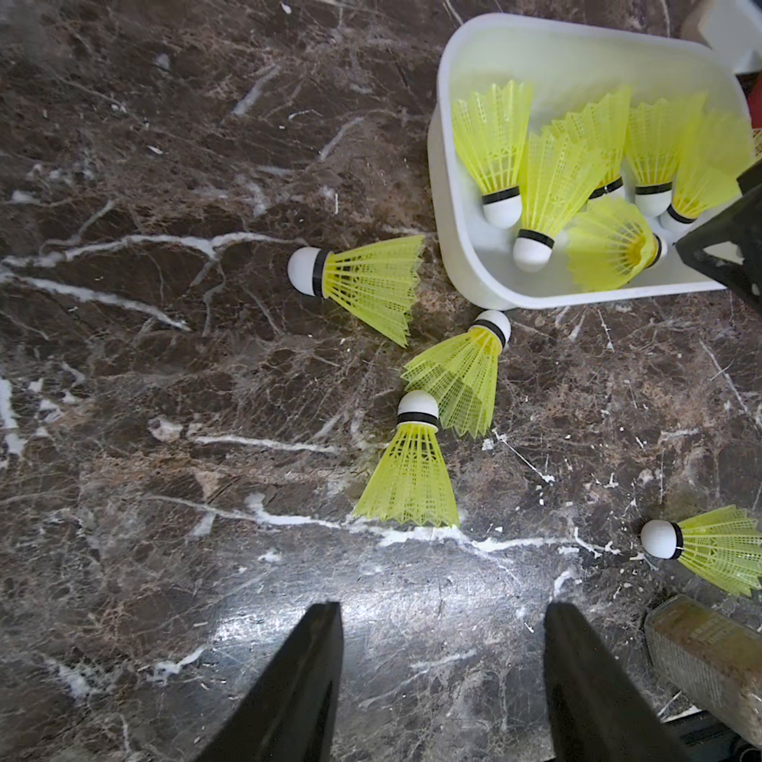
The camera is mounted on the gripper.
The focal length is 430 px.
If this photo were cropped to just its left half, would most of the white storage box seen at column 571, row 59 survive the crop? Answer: no
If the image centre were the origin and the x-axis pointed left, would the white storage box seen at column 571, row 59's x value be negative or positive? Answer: negative
